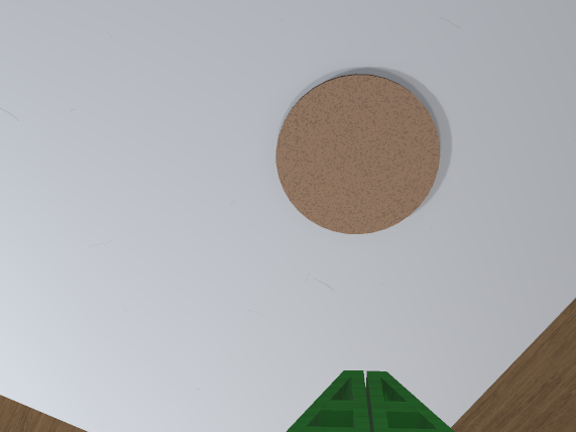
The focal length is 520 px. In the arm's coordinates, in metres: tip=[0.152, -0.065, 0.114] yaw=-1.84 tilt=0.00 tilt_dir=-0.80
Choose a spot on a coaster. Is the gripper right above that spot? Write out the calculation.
Coaster: at (357, 153)
Where the gripper would land: (341, 149)
Offset right in the picture ≈ 0.009 m
Offset up in the picture ≈ -0.003 m
Picture right, in the arm's axes = (cos(yaw), sin(yaw)) = (cos(-1.84), sin(-1.84)) = (-0.266, -0.964)
Picture up, in the arm's axes = (-sin(yaw), cos(yaw)) = (0.964, -0.266)
Move = offset right × picture right + offset up × picture up = 0.009 × (-0.266, -0.964) + (-0.003) × (0.964, -0.266) = (-0.005, -0.008) m
Target = tip + move = (0.152, -0.065) + (-0.005, -0.008) = (0.147, -0.073) m
Length of the move = √((-0.005)² + (-0.008)²) = 0.009 m
Lined up (within 0.02 m)? 0.009 < 0.02, so yes
